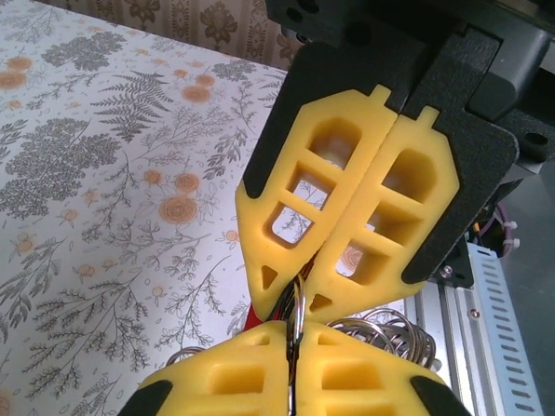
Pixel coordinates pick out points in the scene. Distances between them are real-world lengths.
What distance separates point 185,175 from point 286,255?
0.36 m

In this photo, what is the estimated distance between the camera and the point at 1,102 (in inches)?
17.55

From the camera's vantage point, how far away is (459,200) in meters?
0.08

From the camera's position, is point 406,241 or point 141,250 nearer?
point 406,241

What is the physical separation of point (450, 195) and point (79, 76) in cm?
55.9

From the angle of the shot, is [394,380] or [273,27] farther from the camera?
[273,27]

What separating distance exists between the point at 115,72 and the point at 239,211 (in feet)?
1.74

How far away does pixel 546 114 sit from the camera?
0.10m

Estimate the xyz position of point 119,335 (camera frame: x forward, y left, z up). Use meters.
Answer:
(0.302, 0.131, -0.106)

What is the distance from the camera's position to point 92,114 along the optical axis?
0.46 meters

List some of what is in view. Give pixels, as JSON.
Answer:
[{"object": "keyring", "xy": [300, 310]}]

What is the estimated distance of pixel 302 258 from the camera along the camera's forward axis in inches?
3.63

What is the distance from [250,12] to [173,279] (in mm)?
489

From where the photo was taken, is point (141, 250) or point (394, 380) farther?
point (141, 250)

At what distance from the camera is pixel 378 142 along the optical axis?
82 millimetres

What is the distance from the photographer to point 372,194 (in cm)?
8.5

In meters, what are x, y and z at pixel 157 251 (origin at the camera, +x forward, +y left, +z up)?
(0.357, 0.117, -0.043)

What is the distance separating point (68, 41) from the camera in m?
0.56
